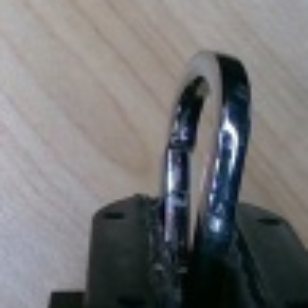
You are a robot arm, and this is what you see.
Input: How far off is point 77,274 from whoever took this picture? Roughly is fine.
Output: 14 centimetres
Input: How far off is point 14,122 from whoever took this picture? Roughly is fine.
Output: 14 centimetres
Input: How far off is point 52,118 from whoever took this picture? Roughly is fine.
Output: 14 centimetres
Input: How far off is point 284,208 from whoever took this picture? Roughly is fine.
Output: 14 centimetres
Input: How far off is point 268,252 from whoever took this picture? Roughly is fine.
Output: 9 centimetres
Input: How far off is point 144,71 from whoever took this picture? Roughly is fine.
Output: 14 centimetres
